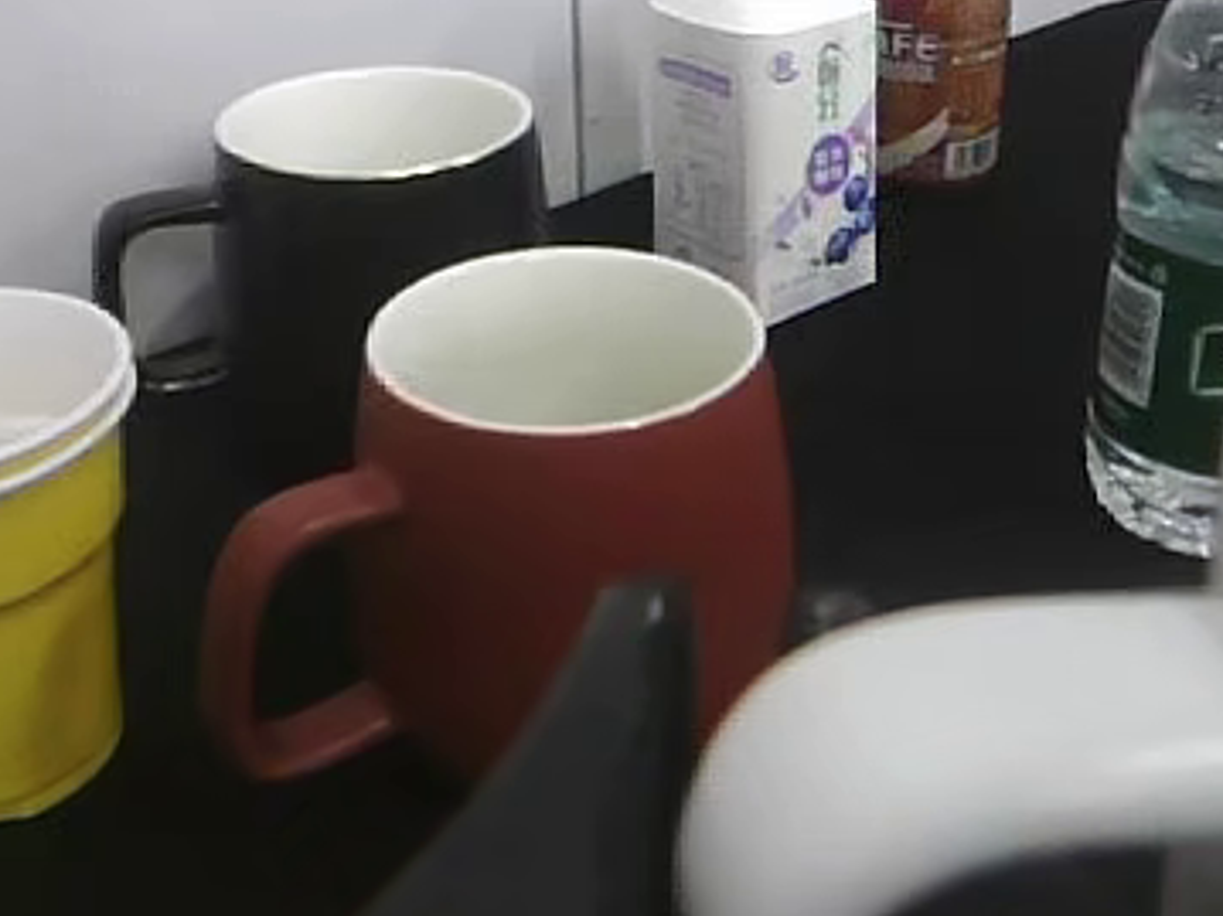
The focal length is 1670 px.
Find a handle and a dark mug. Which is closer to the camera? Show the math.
Handle: at (301, 519), depth ≈ 28.8 cm
Dark mug: at (369, 212), depth ≈ 39.0 cm
Compare the depths: 28.8 < 39.0
Closer to the camera: handle
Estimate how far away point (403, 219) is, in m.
0.392
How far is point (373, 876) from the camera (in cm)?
29.4
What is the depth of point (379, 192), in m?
0.390
